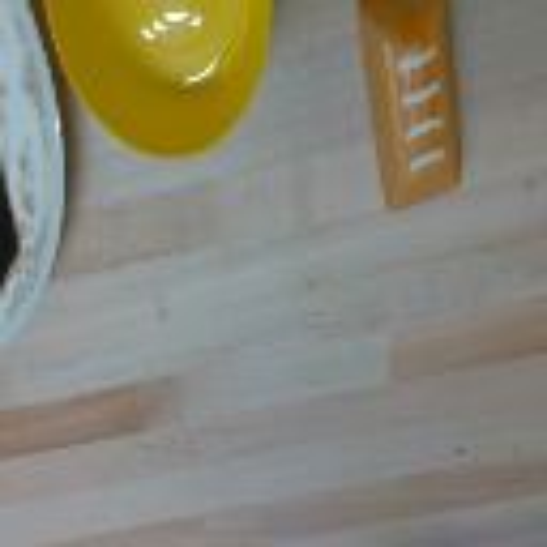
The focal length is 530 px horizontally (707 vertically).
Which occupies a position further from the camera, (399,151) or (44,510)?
(44,510)

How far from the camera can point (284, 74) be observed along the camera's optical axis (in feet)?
1.061

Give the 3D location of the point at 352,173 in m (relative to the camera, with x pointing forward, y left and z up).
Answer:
(0.346, -0.051, 0.049)

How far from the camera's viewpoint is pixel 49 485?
1.456ft

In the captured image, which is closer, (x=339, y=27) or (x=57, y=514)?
(x=339, y=27)

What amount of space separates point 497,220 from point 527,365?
96 millimetres

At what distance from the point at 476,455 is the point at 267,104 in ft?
0.885

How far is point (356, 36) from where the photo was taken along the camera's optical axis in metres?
0.315

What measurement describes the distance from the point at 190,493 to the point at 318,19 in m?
0.300

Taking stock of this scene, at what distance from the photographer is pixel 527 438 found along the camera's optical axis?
16.57 inches

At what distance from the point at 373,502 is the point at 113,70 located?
1.056ft

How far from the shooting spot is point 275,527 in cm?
45.6

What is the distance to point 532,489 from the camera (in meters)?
0.440

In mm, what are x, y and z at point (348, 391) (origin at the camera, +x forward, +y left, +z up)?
(408, -57, -69)

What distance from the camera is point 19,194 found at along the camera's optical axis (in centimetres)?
34.8

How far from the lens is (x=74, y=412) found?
0.417 meters

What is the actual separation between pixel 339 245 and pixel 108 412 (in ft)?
0.677

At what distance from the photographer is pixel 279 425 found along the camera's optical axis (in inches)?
16.53

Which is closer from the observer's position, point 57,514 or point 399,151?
point 399,151

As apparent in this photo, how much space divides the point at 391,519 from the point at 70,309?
0.950 ft

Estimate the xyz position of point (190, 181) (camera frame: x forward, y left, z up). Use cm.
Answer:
(34.8, 5.5, 4.5)
